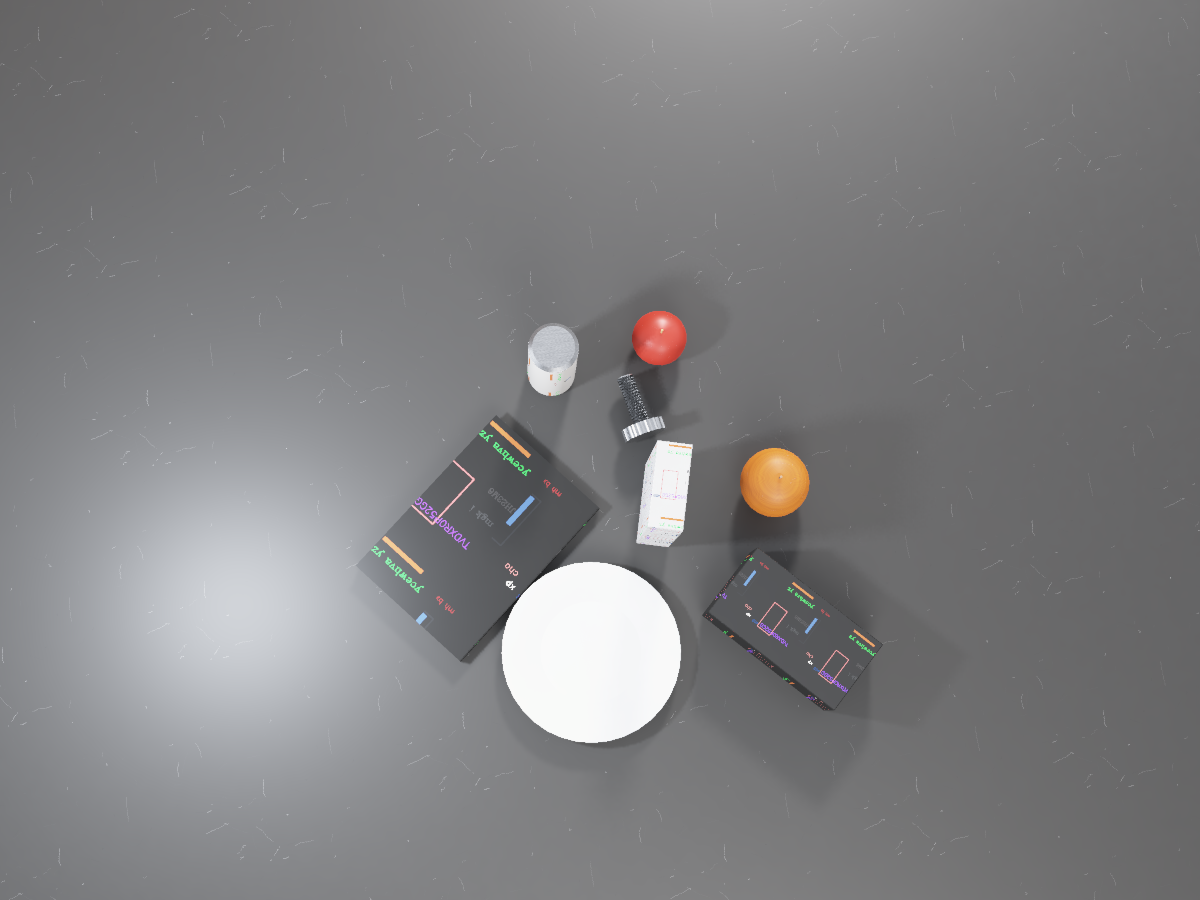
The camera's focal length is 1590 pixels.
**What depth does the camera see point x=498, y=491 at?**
Looks like 5.7 ft.

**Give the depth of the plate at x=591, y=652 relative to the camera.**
It's roughly 5.7 ft from the lens.

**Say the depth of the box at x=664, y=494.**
Close to 5.3 ft.

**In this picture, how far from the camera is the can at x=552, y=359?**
Its depth is about 5.4 ft.

